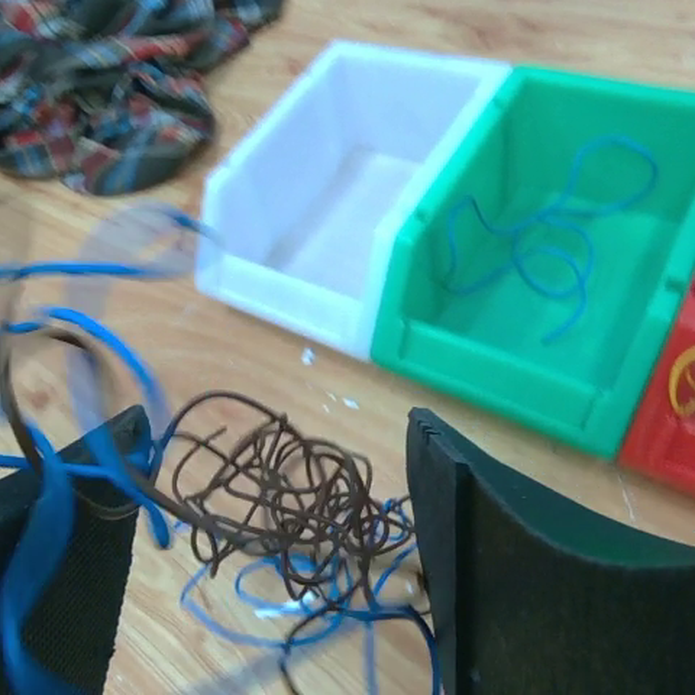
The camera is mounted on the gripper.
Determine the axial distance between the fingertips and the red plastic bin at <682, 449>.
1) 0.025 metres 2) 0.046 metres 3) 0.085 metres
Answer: 2
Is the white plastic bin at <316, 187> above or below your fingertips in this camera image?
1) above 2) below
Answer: 1
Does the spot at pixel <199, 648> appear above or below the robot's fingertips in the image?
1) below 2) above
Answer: 1
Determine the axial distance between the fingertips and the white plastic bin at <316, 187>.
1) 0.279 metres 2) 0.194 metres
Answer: 1
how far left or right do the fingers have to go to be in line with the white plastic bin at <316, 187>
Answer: right: 0.013 metres
